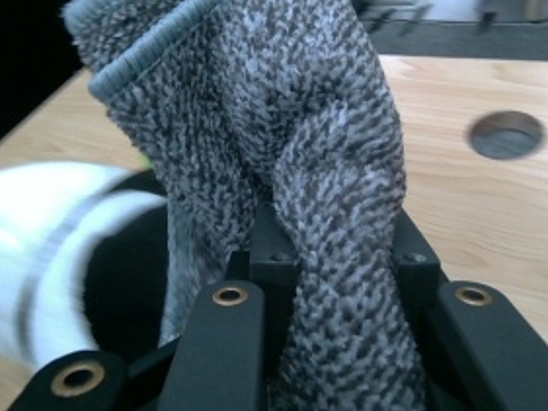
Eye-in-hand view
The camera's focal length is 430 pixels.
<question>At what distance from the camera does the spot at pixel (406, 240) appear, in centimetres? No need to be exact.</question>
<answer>Approx. 8 centimetres</answer>
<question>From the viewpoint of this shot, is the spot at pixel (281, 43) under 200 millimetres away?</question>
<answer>Yes</answer>
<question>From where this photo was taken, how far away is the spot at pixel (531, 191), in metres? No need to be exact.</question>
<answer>Approx. 0.25 metres</answer>
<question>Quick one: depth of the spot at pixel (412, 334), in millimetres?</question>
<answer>Approx. 77 millimetres</answer>
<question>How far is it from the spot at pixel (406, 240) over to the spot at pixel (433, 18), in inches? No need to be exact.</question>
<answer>Approx. 65 inches</answer>
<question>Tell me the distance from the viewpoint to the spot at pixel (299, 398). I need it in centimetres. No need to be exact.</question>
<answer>Approx. 7 centimetres</answer>
